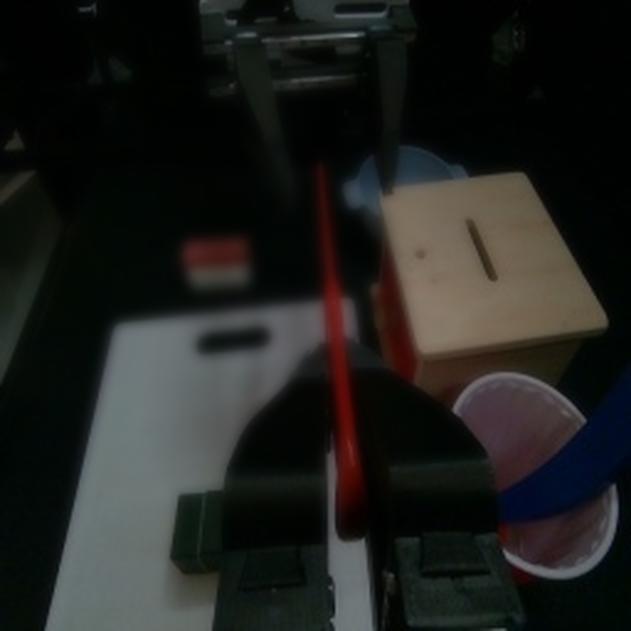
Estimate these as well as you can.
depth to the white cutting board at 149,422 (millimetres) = 361
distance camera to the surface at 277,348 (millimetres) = 401
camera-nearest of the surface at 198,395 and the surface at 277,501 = surface at 277,501
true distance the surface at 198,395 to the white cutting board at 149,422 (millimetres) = 48
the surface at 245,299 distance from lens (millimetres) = 437
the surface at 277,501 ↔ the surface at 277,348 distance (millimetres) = 336
